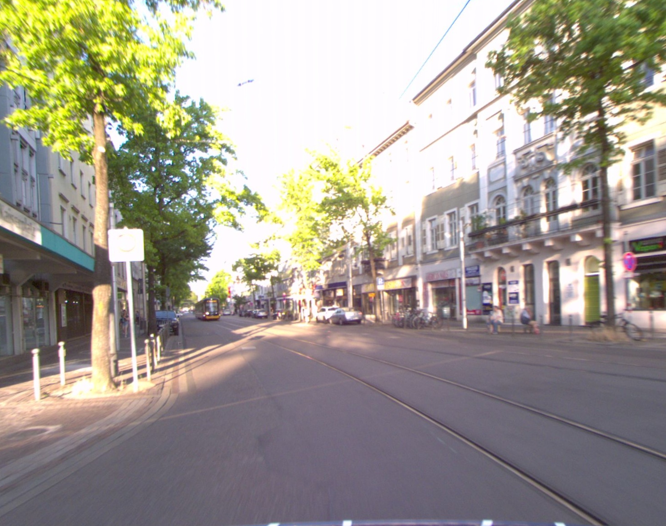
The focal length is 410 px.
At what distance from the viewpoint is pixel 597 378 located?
7.87m

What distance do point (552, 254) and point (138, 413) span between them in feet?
65.7

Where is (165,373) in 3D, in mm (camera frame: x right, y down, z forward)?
(-4700, 3155, 11637)

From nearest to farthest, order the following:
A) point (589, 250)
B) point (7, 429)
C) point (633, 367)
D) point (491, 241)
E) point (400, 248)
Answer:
point (7, 429)
point (633, 367)
point (589, 250)
point (491, 241)
point (400, 248)

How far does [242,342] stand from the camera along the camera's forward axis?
2018 centimetres

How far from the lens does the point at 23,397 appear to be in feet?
27.2

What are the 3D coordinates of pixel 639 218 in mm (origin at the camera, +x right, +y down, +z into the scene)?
(12501, -1720, 16625)

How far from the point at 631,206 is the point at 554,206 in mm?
4167

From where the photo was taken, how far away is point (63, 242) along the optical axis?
13851 millimetres

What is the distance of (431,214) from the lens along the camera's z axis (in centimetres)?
3103

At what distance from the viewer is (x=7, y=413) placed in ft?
23.1

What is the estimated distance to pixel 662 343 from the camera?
12979mm

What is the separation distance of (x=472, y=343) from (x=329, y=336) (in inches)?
311

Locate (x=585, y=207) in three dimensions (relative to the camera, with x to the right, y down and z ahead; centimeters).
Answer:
(1090, -232, 1773)

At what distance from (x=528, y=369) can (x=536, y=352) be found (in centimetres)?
411

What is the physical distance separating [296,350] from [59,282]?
12.9 metres

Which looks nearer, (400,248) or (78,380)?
(78,380)

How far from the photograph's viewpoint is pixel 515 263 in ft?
74.9

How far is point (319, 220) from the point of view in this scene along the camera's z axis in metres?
43.8

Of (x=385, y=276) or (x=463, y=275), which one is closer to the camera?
(x=463, y=275)

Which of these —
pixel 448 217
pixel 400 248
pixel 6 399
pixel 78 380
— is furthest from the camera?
pixel 400 248

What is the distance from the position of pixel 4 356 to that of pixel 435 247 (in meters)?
25.4

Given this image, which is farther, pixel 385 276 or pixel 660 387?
pixel 385 276
